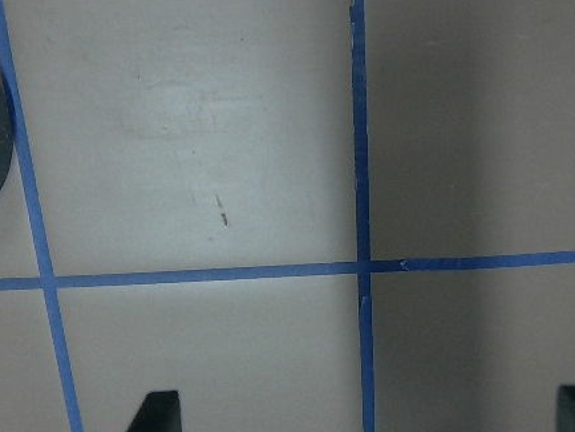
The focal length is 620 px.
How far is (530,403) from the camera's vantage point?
0.508m

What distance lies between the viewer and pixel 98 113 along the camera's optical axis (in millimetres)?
435

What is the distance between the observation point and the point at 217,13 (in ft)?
1.336

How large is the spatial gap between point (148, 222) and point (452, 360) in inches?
10.33

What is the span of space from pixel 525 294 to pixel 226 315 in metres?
0.232

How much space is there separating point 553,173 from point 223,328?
27.6 cm

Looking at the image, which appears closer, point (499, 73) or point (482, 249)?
point (499, 73)

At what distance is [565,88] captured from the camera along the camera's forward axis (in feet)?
1.363

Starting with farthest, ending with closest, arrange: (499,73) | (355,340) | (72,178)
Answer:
(355,340)
(72,178)
(499,73)

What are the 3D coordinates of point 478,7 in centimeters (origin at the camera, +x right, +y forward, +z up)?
(12.8, 39.9, 13.9)

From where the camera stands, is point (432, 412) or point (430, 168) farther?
point (432, 412)

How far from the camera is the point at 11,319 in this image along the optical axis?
49.6 centimetres

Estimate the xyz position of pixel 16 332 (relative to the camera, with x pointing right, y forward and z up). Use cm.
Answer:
(-21.2, 50.0, -9.1)

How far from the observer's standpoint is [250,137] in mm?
437

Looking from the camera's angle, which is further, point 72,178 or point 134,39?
point 72,178

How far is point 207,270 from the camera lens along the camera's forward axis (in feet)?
1.560

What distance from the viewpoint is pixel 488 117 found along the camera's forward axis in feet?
1.394

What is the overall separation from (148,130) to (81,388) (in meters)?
0.225

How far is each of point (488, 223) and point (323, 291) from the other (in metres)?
0.135

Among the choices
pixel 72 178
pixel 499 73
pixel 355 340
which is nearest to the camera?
pixel 499 73

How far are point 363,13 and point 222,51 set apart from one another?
0.323 feet

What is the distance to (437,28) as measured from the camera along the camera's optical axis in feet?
1.328

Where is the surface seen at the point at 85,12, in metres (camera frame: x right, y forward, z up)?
(-0.135, 0.411, 0.136)
